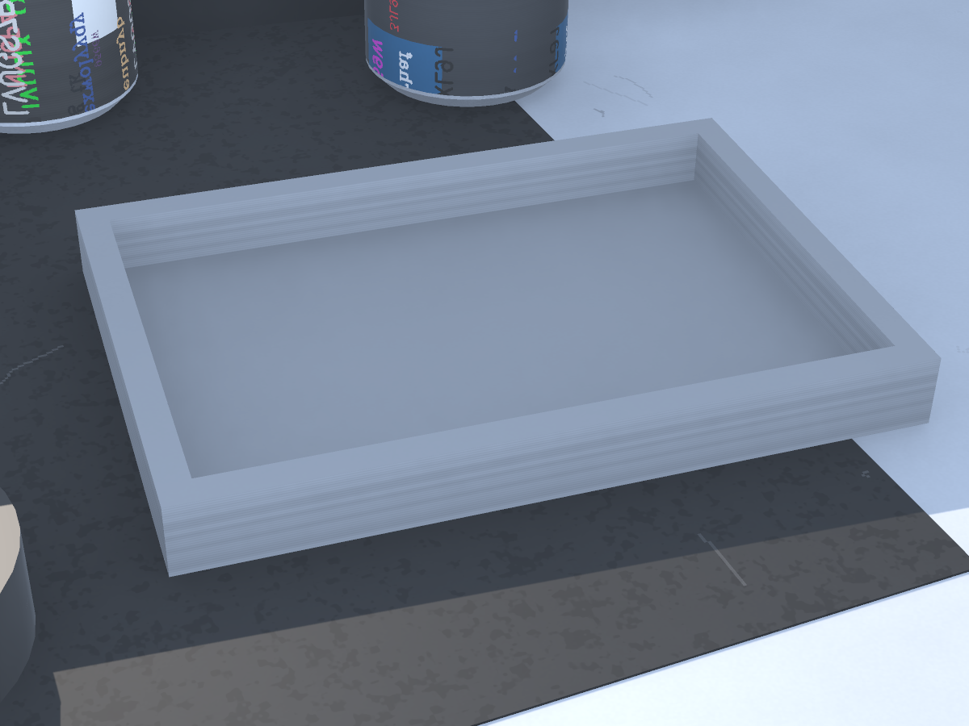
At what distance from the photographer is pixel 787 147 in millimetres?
440

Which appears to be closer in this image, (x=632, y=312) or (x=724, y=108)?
(x=632, y=312)

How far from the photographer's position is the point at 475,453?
0.313 metres

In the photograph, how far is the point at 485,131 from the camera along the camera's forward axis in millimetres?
444

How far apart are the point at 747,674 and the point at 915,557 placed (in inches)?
1.73

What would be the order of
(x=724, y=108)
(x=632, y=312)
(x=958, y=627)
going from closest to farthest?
(x=958, y=627), (x=632, y=312), (x=724, y=108)

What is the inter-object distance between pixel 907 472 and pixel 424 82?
17.5 centimetres

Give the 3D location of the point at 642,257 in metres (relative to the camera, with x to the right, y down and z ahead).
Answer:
(0.035, -0.023, 0.389)

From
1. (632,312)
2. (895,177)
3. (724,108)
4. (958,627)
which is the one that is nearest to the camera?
(958,627)

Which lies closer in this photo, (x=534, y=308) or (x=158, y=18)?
(x=534, y=308)

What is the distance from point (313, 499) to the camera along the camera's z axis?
0.307 m

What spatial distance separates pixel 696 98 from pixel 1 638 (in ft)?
0.827

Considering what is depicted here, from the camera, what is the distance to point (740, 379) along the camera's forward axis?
330mm

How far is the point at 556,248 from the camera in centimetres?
39.2

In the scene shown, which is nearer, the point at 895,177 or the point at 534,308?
the point at 534,308

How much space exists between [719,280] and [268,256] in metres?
0.098

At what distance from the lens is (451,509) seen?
31.8cm

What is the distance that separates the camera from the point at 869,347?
35.0 cm

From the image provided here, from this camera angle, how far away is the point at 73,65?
0.430 m

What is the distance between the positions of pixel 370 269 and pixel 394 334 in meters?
0.026

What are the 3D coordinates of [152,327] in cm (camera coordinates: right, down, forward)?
(-6.8, -0.7, 36.4)

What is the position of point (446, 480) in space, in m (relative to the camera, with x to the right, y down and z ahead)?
(-0.007, 0.021, 0.314)

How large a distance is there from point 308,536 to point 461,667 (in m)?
0.040
